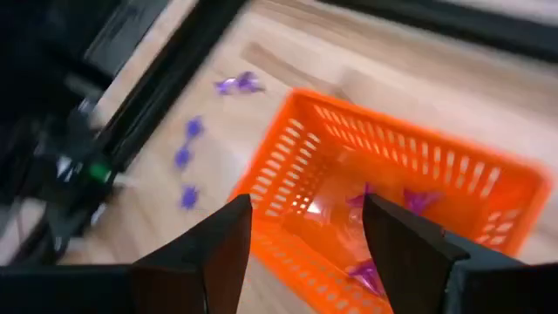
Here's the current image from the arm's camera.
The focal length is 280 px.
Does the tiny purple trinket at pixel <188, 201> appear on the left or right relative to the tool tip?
Left.
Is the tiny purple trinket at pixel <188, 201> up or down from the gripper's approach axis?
Down.
